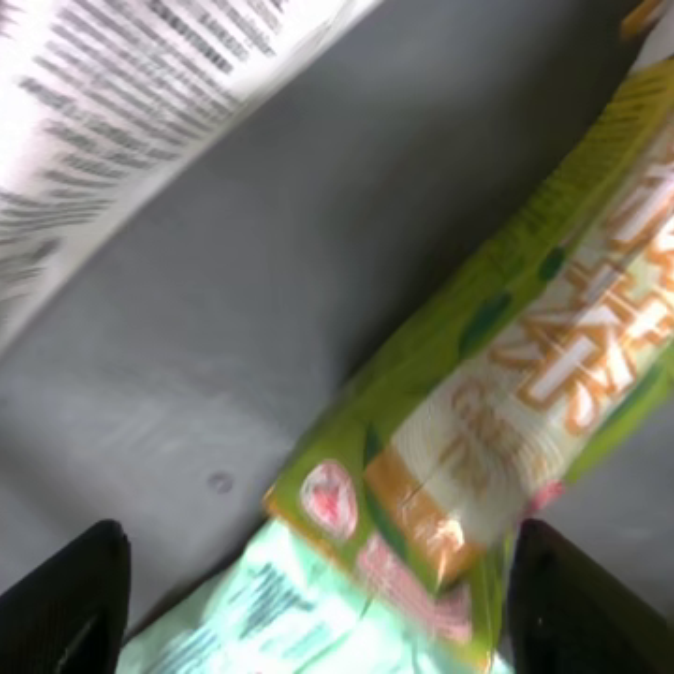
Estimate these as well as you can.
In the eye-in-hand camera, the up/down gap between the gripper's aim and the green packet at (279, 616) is 6.7 centimetres down.
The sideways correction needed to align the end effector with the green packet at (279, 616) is 0.7 centimetres to the left.
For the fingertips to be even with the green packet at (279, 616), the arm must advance 4.3 centimetres.
